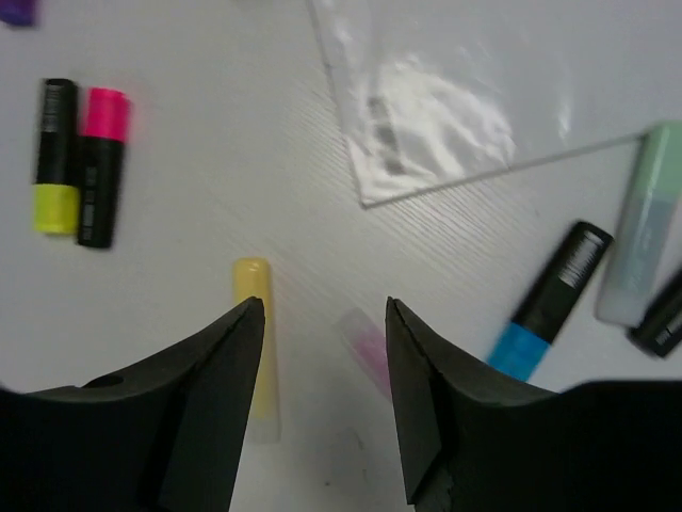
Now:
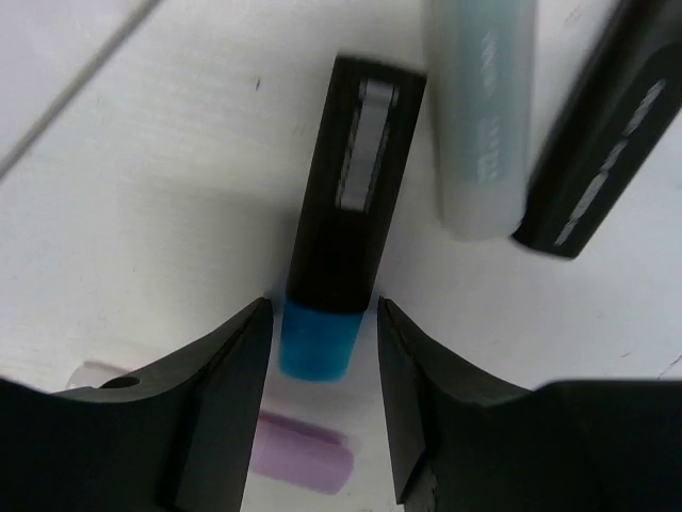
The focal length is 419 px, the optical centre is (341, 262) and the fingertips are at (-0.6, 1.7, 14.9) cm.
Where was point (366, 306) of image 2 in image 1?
[551, 340]
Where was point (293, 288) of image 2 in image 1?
[517, 314]
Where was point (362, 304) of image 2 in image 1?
[551, 338]
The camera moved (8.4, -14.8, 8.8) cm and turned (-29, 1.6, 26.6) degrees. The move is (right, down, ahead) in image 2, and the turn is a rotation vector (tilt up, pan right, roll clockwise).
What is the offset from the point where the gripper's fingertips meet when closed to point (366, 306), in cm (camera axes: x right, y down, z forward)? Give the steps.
In image 1: (551, 340)
Lens distortion: small
Without the rotation = (551, 340) rotated by (29, -1.6, -26.6) degrees = (518, 18)
Shift in y = 18 - 306 = -288 px
Pixels from centre = 18 - 262 = -244 px
Depth = (focal length * move down - pixels from centre * move ahead) / shift = (419 * (-14.8) - (-244) * 8.8) / (-288) = (-6201.2 - (-2147.2)) / (-288) = -4054 / (-288) = 14.1 cm
Right of the camera = (x - centre x) * depth / focal length = (366 - 341) * 14.1 / 419 = 0.8 cm
Down from the camera = (y - centre y) * depth / focal length = (306 - 262) * 14.1 / 419 = 1.5 cm
Offset = (right, down, depth) - fingertips = (0.8, 1.5, 14.1) - (-0.6, 1.7, 14.9) = (1.4, -0.2, -0.8) cm
Between the fingers? yes
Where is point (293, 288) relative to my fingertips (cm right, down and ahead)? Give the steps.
In image 1: (517, 314)
Lens distortion: small
Without the rotation = (517, 314) rotated by (29, -1.6, -26.6) degrees = (476, 7)
Shift in y = 7 - 288 = -281 px
Pixels from centre = 7 - 262 = -255 px
Depth = (focal length * move down - pixels from centre * move ahead) / shift = (419 * (-14.8) - (-255) * 8.8) / (-281) = (-6201.2 - (-2244)) / (-281) = -3957.2 / (-281) = 14.1 cm
Right of the camera = (x - centre x) * depth / focal length = (293 - 341) * 14.1 / 419 = -1.6 cm
Down from the camera = (y - centre y) * depth / focal length = (288 - 262) * 14.1 / 419 = 0.9 cm
Offset = (right, down, depth) - fingertips = (-1.6, 0.9, 14.1) - (-0.6, 1.7, 14.9) = (-1.0, -0.8, -0.8) cm
Between the fingers? maybe
